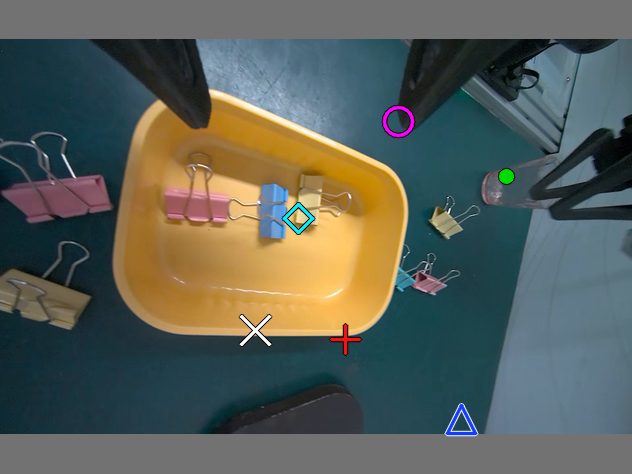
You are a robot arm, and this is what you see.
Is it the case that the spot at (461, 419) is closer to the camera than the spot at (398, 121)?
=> No
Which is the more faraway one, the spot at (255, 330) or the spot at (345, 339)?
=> spot at (345, 339)
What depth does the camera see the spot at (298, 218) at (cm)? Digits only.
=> 25.4
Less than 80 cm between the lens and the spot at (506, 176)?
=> Yes
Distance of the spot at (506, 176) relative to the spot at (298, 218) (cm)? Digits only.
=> 37.6
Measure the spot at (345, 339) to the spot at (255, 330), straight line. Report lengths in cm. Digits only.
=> 16.8
